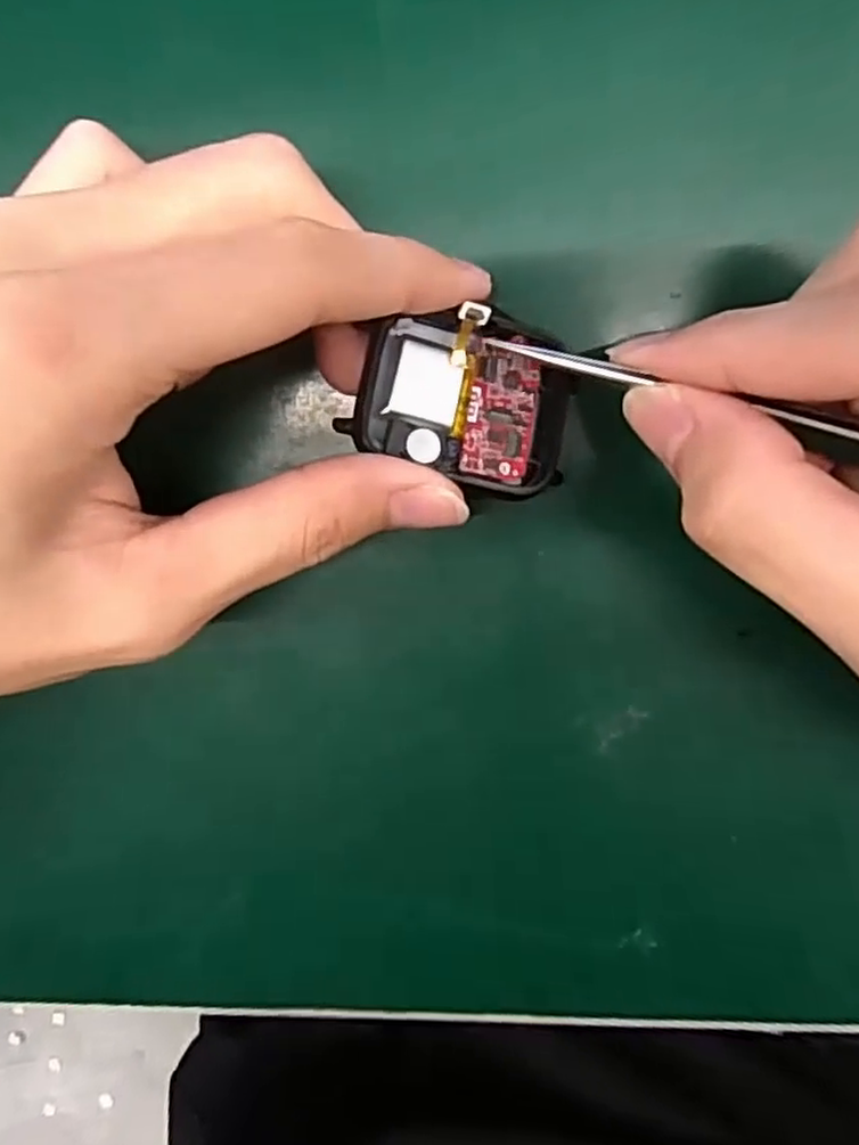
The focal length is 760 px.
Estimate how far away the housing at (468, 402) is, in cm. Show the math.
Edge pixels: (364, 358), (564, 427)
Real size ≈ 4.5 cm
Apparent size = √((564 - 364)² + (427 - 358)²) = 212 px
Distance from the camera = focal length · real size / apparent size = 760 · 4.5 / 212 = 16.1 cm
